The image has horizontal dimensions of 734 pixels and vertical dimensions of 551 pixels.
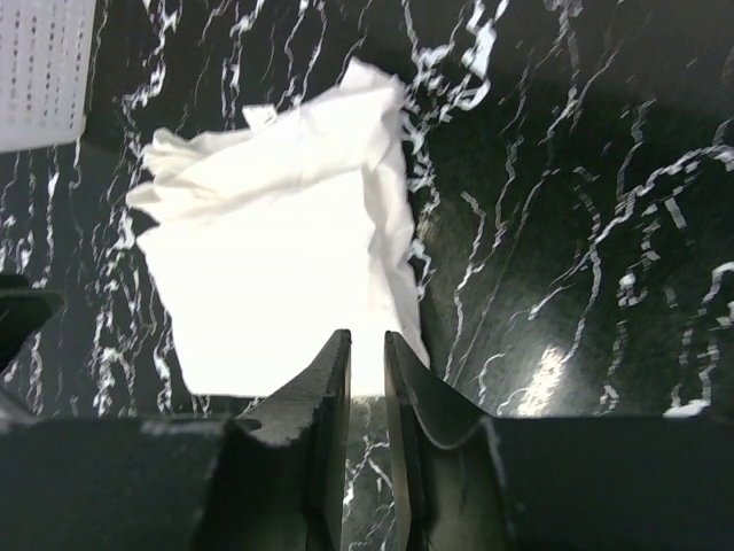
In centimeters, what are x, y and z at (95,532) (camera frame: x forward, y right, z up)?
(2.9, -1.8, -1.7)

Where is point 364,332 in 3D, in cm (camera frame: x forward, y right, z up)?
(29.9, -0.5, -3.4)

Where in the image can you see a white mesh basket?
(46,69)

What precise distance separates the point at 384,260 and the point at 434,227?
0.139 ft

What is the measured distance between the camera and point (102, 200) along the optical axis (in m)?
0.456

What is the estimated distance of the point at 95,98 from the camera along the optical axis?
0.440m

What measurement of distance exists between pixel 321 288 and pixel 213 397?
19.4 cm

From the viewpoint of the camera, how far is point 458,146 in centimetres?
29.5

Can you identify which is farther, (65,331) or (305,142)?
(65,331)

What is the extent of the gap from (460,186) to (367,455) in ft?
0.722

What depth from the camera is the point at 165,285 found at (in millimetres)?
381

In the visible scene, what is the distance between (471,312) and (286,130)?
0.610 ft

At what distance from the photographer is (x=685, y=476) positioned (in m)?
0.031

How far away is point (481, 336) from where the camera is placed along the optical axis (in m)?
0.306

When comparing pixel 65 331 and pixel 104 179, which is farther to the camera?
pixel 65 331

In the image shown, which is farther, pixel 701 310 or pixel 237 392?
pixel 237 392

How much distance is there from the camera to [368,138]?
0.291 m

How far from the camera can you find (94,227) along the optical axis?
0.468 meters
